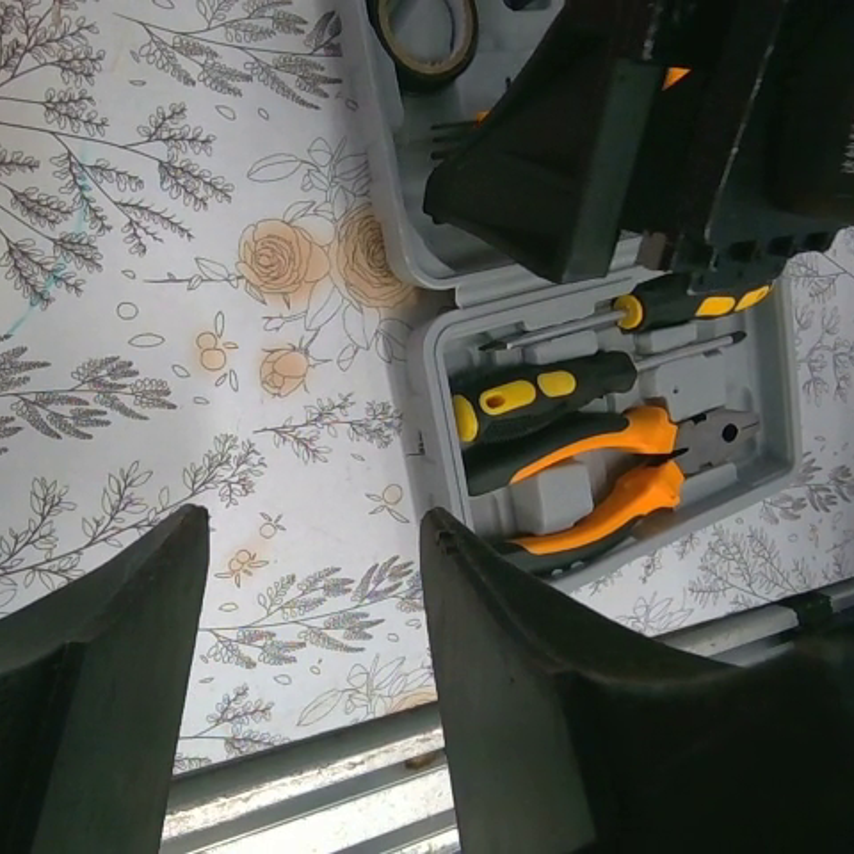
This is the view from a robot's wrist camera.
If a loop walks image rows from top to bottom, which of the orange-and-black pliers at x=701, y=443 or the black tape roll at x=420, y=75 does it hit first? the black tape roll
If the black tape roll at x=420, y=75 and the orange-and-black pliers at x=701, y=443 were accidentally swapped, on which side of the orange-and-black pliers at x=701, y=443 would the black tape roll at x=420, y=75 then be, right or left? right
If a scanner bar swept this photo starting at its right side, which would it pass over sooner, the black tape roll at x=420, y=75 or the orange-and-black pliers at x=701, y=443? the orange-and-black pliers
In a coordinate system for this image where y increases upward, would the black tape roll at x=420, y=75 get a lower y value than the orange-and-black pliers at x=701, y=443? no
